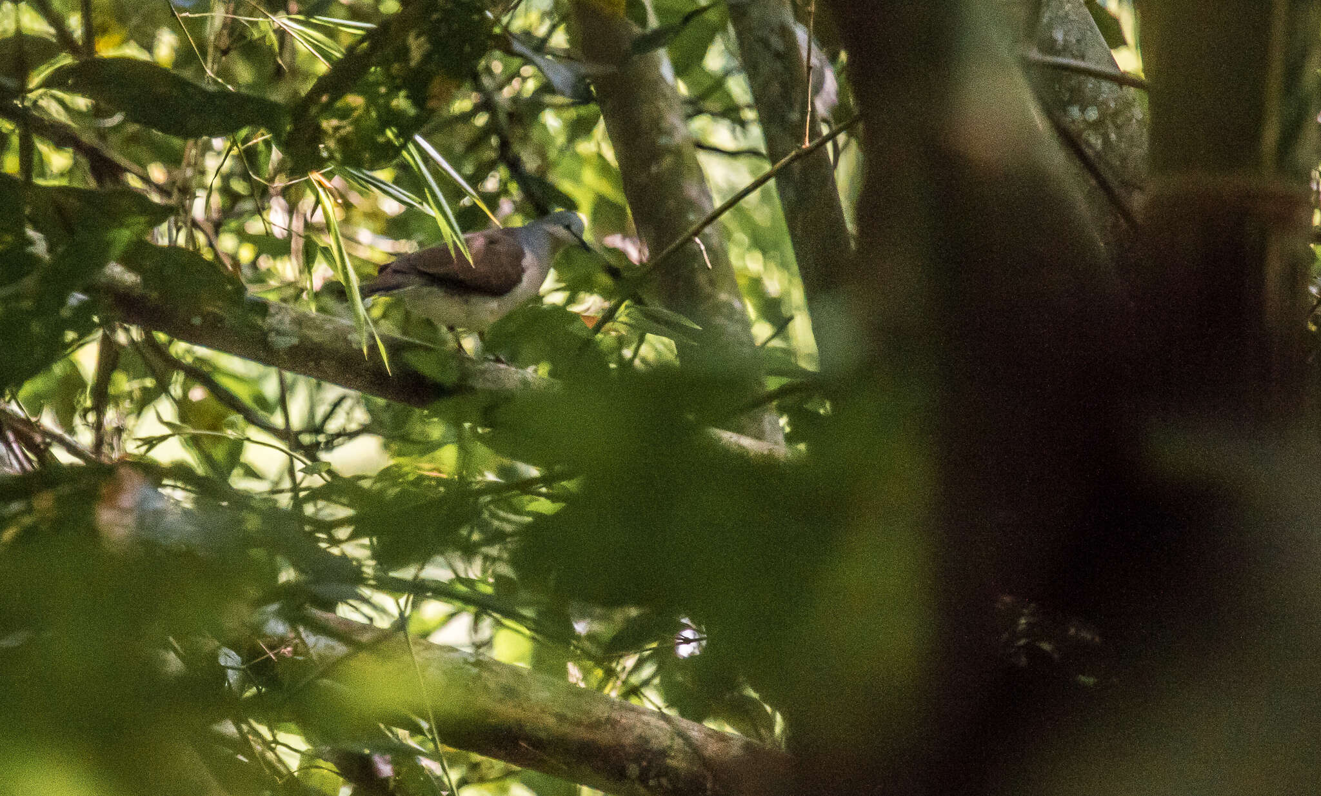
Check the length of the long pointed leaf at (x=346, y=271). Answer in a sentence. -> Based on the photo, the length of the long pointed leaf at (x=346, y=271) is estimated at 23 cm.
